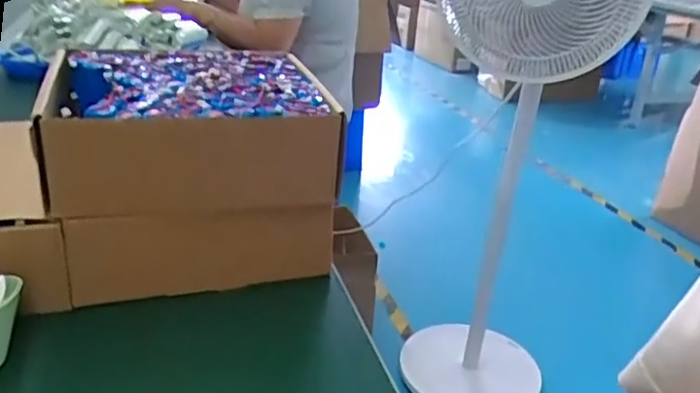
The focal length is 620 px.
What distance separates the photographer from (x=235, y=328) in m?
0.492

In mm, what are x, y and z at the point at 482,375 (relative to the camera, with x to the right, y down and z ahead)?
(325, 439, 1520)

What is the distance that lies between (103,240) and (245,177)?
10.6 centimetres

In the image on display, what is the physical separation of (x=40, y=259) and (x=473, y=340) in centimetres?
137.1

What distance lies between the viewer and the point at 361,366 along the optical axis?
546mm

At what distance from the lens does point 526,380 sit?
1543mm

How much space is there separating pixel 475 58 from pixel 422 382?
0.745 m

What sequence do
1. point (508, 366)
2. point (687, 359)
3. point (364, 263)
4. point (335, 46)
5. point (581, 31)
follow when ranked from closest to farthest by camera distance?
point (687, 359)
point (581, 31)
point (364, 263)
point (508, 366)
point (335, 46)

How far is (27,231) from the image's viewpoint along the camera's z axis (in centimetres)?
40.9

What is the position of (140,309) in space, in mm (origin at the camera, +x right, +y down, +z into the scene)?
(-155, 84, 461)

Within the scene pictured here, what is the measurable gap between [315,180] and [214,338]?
152mm

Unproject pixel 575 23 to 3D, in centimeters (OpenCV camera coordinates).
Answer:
(37.4, -28.7, 103.3)

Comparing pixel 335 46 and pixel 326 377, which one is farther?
pixel 335 46

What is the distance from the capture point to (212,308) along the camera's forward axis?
481mm

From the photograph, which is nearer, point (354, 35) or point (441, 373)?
point (441, 373)

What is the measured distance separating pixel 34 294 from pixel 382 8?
2327mm

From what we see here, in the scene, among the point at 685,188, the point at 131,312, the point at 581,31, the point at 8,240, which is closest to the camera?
the point at 8,240

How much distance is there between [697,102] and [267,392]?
2.161 m

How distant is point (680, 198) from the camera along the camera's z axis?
2.519 m

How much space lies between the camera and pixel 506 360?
157.4 centimetres

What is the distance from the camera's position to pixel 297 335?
0.514m

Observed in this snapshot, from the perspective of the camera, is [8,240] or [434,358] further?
[434,358]

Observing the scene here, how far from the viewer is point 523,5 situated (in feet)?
3.468
